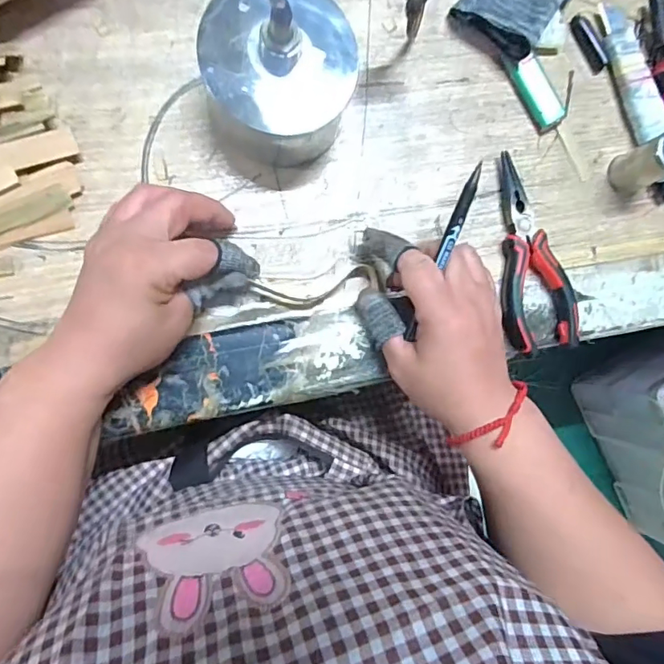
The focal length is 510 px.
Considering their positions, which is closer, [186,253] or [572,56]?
[186,253]

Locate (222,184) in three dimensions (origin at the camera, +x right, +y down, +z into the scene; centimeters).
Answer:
(-7.8, -10.6, 38.1)

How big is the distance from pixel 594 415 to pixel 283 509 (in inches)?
38.45

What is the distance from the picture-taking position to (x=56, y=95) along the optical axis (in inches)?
14.72

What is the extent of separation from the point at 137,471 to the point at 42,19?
0.348 metres

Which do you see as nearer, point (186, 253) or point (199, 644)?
point (199, 644)

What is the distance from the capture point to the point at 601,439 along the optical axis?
1048 millimetres

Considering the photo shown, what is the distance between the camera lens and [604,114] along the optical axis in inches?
16.48

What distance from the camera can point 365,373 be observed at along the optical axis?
0.388 metres

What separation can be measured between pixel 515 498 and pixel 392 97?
308 mm

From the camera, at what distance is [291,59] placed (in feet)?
1.086

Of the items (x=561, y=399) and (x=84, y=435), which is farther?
(x=561, y=399)

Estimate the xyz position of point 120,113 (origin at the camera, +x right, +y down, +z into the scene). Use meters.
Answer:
(-0.147, -0.152, 0.378)

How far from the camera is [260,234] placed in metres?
0.384

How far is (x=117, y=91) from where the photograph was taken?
37.8cm

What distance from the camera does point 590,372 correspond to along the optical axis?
1.028 m

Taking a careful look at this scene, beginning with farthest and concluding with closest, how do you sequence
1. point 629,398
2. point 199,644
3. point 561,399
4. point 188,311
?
point 561,399 > point 629,398 > point 188,311 > point 199,644

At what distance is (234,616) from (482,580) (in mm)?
103

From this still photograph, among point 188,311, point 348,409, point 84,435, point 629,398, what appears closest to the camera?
point 84,435

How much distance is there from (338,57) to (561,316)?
251 millimetres

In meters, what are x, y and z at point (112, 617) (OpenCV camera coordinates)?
(-0.086, 0.113, 0.198)

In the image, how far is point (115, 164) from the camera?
376 mm

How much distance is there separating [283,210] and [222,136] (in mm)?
66
